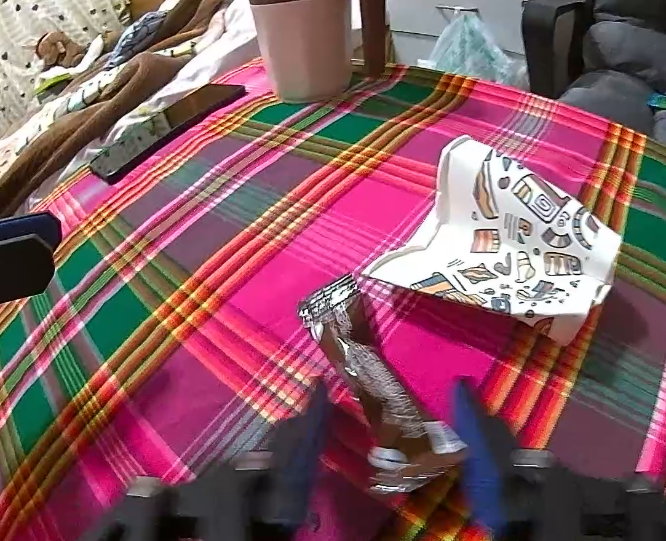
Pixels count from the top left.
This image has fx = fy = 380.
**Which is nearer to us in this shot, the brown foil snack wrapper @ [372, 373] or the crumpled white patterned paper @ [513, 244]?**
The brown foil snack wrapper

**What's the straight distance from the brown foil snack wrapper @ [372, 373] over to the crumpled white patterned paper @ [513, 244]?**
75 mm

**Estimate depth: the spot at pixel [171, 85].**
640 mm

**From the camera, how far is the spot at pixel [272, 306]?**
161 mm

